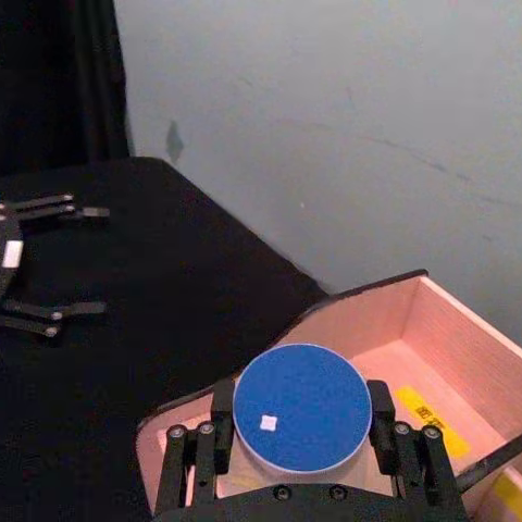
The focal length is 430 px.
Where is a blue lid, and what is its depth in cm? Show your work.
Position in the image: (301, 401)
Opposite edges: (234, 408), (371, 408)
Span in pixels = 371 − 234 = 137 px
Real span ≈ 4.5 cm
Distance = focal length × real span / span in pixels = 430 × 4.5 / 137 = 14.1 cm
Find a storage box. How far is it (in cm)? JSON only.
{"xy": [454, 374], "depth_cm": 26.2}
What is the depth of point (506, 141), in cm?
27.4
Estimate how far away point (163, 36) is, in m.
0.632
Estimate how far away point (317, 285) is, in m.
0.491
